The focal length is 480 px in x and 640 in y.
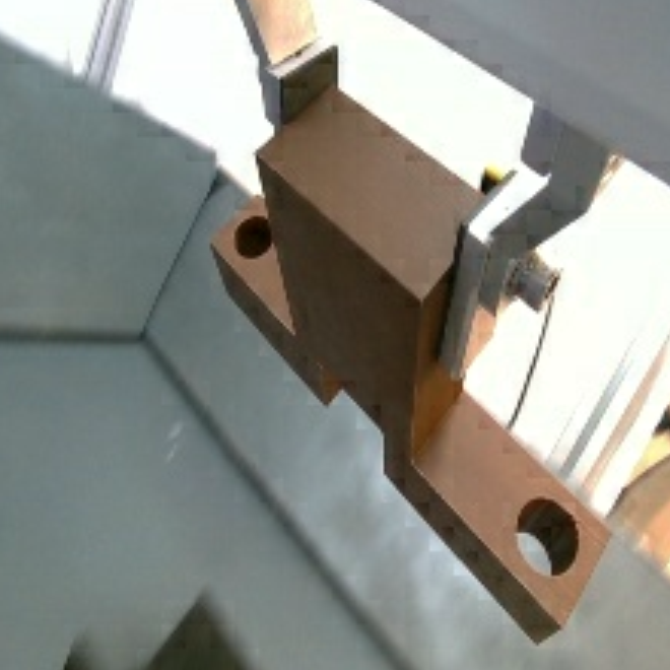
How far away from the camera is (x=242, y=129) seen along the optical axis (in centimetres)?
75.6

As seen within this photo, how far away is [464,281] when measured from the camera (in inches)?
4.43

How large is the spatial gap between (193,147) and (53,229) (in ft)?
0.697

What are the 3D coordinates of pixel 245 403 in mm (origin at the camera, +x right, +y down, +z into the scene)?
(-92, 53, 494)

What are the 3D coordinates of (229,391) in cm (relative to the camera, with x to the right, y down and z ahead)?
(-11.0, 4.5, 50.1)

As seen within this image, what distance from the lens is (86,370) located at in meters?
0.447

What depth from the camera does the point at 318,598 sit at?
1.266 ft

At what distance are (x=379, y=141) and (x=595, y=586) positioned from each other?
15.32 inches

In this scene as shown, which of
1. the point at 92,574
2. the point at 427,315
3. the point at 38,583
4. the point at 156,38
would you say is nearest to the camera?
the point at 427,315

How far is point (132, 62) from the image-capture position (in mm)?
882

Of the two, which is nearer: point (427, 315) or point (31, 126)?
point (427, 315)

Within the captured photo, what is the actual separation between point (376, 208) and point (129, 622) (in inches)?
10.29

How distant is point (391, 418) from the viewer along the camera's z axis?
0.160 meters

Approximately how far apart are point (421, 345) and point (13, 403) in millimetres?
363

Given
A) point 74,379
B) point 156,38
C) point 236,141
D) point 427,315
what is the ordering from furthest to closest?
1. point 156,38
2. point 236,141
3. point 74,379
4. point 427,315

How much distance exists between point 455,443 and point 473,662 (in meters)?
0.268

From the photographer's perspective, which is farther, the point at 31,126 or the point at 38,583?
the point at 31,126

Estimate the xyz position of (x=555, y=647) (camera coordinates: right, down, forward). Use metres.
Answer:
(0.179, 0.190, 0.372)

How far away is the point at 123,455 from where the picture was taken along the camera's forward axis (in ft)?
1.277

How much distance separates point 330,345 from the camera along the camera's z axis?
167 mm

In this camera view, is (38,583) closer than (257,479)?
Yes

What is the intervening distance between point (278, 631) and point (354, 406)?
0.188 metres

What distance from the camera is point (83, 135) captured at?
49.2 cm
